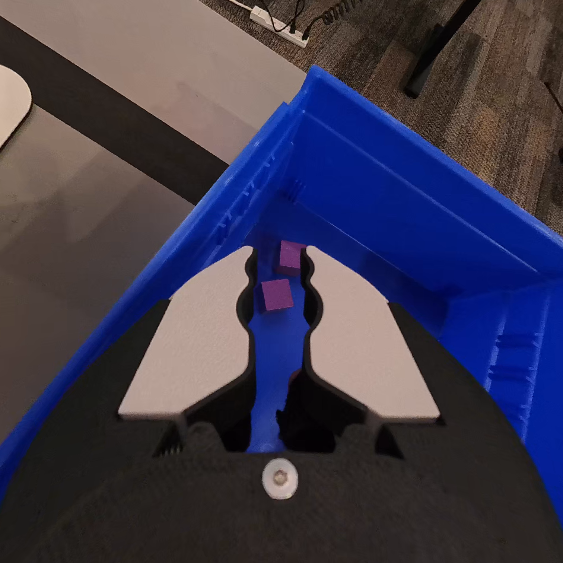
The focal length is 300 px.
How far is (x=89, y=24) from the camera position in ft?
0.80

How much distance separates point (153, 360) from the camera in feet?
0.24

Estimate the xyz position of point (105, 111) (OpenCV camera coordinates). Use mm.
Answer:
(-138, -134, 230)

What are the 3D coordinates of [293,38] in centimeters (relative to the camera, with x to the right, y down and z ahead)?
(5.4, -105.4, 125.9)

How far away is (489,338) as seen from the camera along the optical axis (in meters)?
0.22

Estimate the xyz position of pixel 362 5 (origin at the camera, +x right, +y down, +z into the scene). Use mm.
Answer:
(411, -1405, 1469)

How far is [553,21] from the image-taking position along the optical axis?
1941 millimetres

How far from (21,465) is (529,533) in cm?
8.6

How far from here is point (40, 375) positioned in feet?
0.59

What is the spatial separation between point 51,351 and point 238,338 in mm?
168

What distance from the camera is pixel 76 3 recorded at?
0.25m

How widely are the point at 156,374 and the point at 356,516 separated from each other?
0.05 metres

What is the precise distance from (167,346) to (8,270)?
18.2cm

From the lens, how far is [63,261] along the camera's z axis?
19.8 cm

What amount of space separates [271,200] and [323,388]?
0.20m

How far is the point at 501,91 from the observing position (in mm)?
1596

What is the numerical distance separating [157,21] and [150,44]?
0.095 feet

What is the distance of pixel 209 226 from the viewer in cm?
14.1
